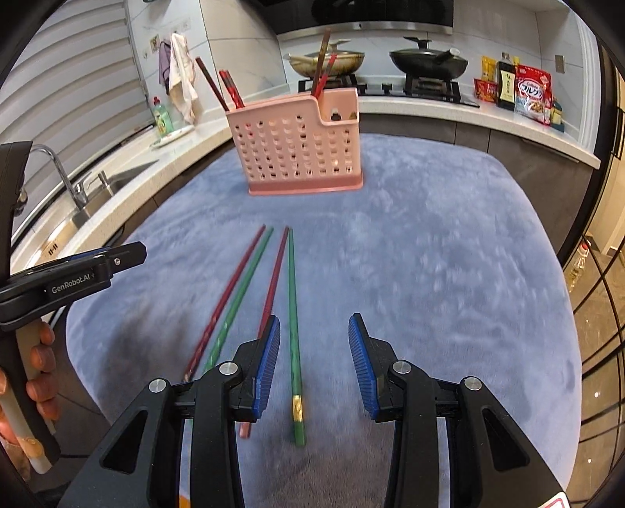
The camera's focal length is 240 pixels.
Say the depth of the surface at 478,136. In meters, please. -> 0.551 m
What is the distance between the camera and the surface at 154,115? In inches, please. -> 32.4 in
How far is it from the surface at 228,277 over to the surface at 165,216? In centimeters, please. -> 24.6 cm
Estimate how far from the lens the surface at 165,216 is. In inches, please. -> 15.3 in
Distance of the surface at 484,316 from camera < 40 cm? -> Yes
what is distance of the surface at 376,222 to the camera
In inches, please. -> 11.3 in
